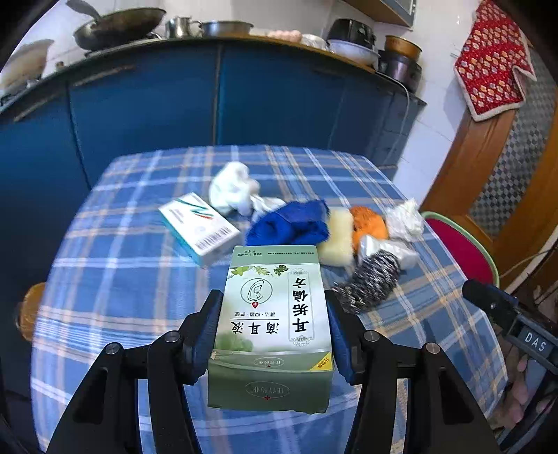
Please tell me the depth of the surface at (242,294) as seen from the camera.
0.112 meters
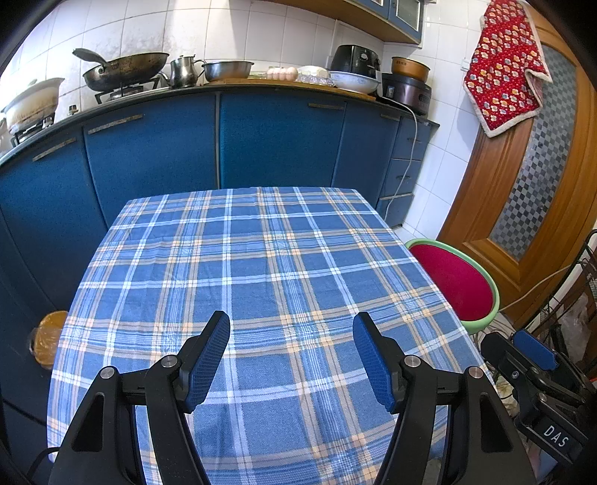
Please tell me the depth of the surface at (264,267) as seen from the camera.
0.319 meters
